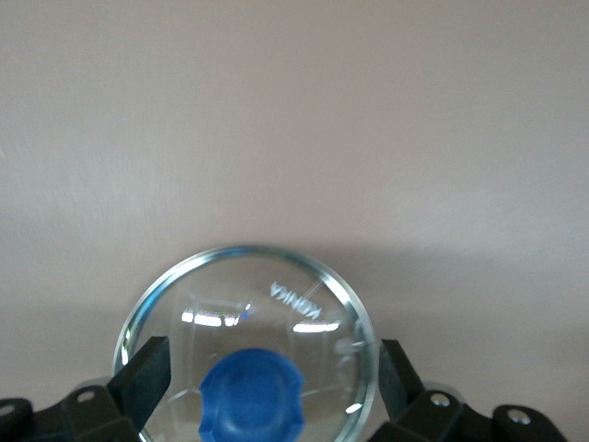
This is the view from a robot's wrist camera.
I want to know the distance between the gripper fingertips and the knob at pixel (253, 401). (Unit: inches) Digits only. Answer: 1.4
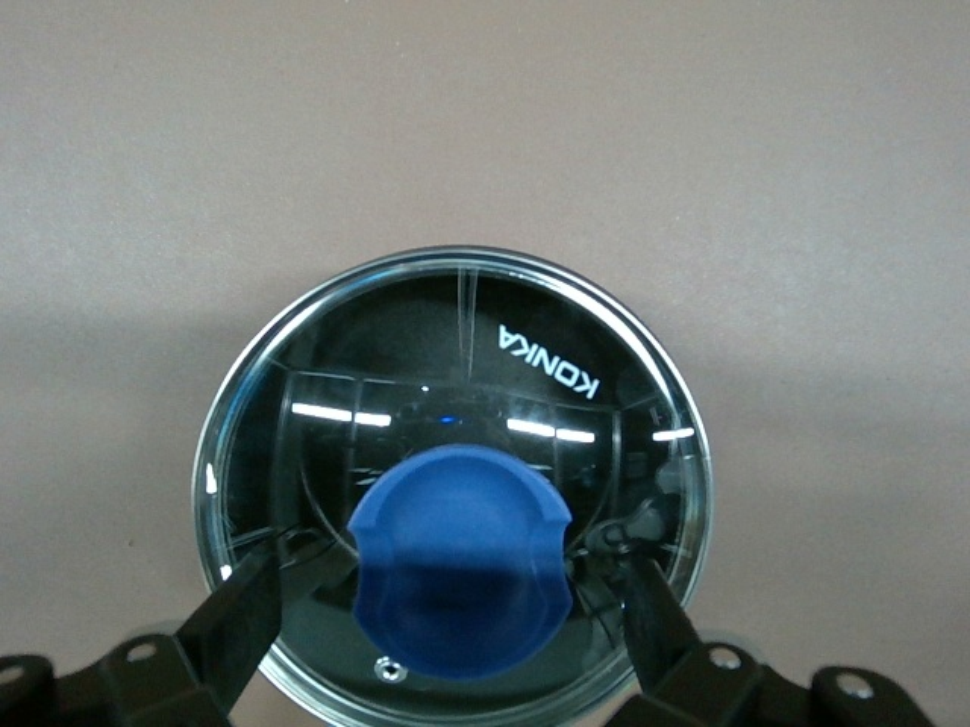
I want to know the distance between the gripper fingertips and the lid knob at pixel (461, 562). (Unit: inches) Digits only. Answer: 0.8
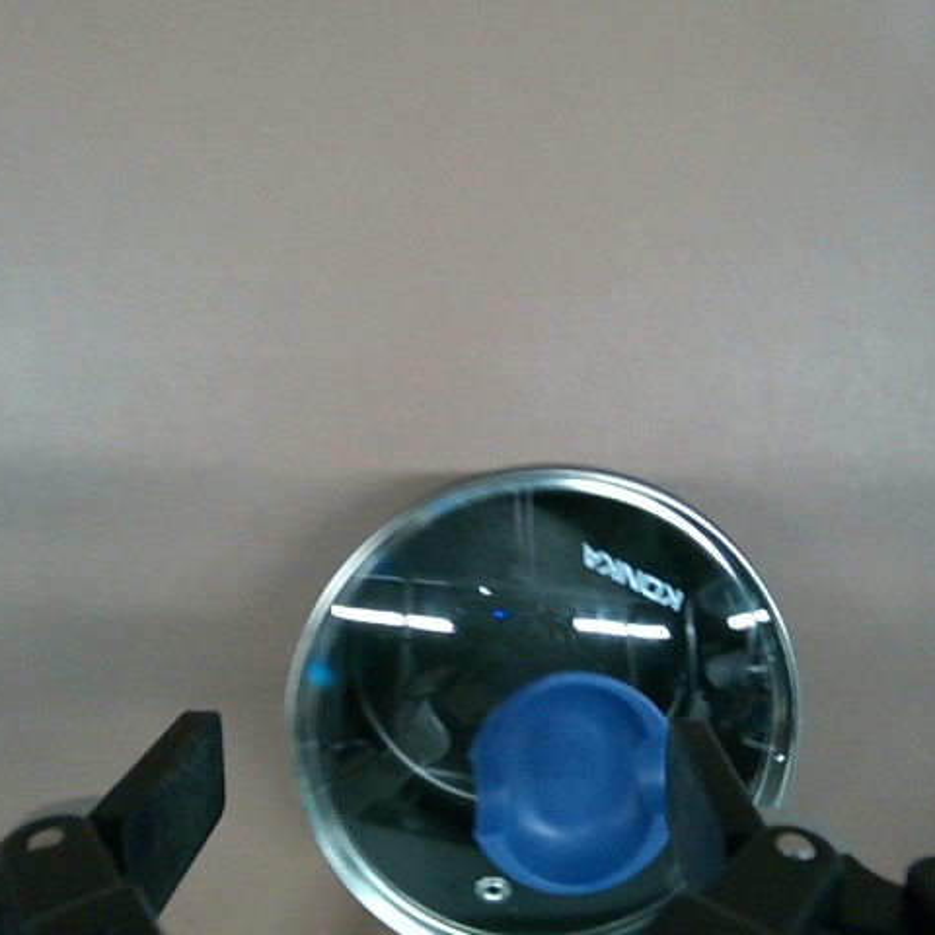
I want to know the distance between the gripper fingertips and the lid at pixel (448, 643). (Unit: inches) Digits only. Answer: 4.3
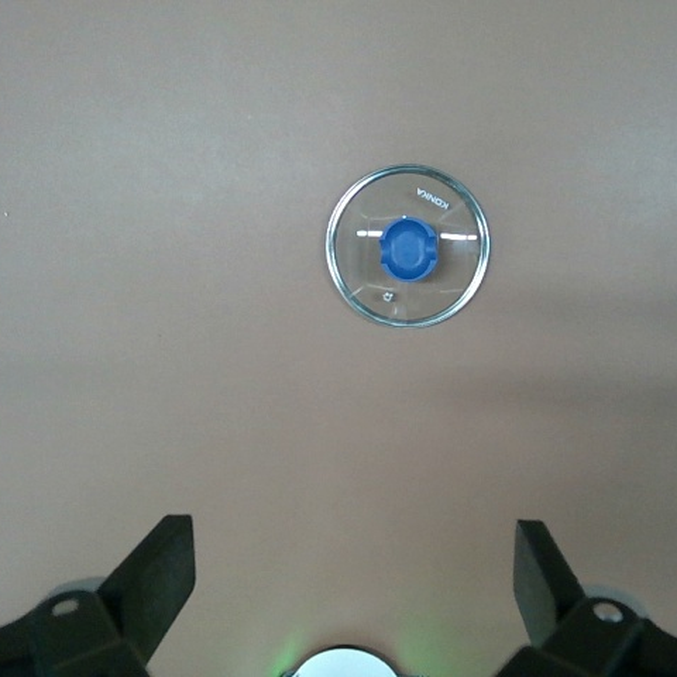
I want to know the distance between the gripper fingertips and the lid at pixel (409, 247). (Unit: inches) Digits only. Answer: 15.7
